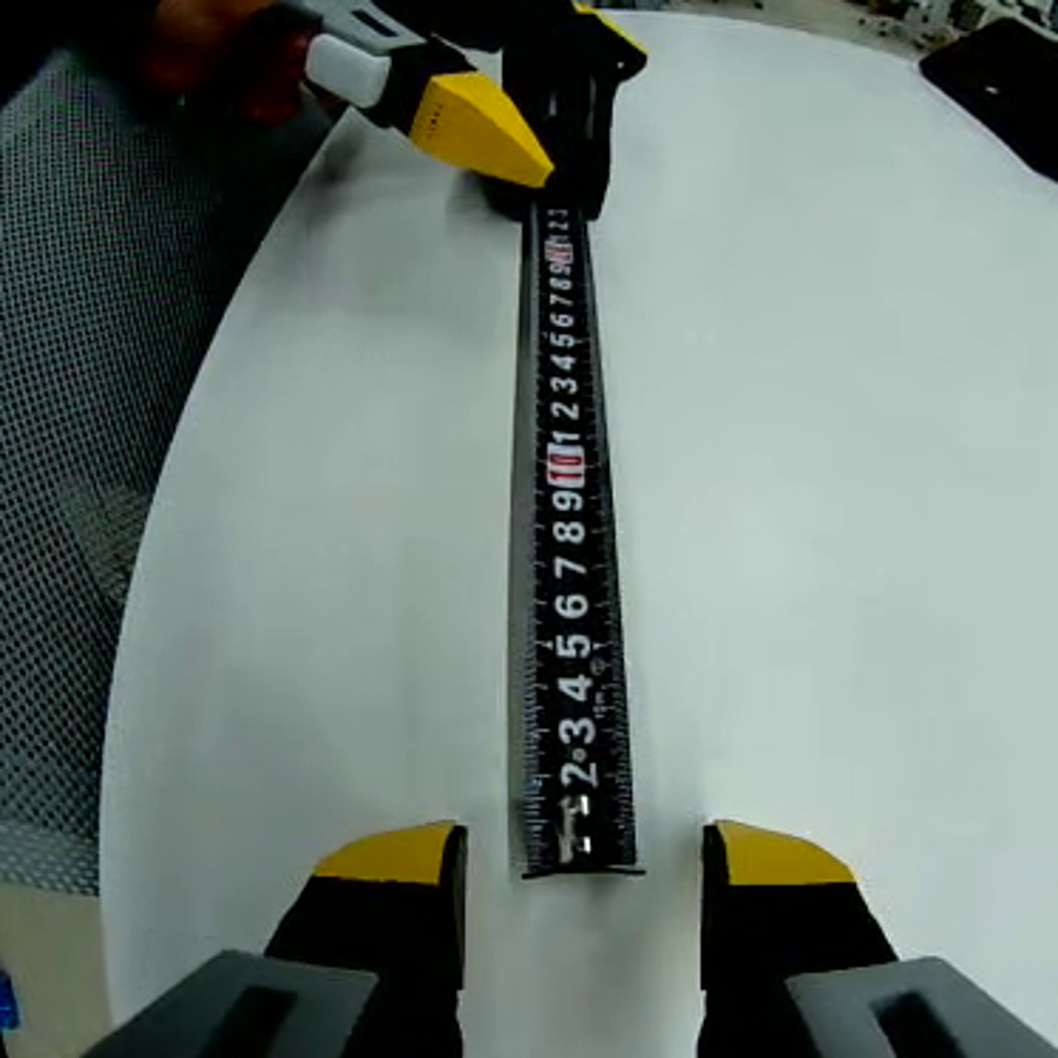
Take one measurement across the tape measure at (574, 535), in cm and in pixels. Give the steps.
Real size ≈ 2.4 cm
Edges: (518, 539), (615, 533)
Apparent size = sqrt((615 - 518)^2 + (539 - 533)^2) = 97 px
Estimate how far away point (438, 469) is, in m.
0.176
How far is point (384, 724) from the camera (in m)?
0.142
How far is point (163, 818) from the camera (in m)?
0.124
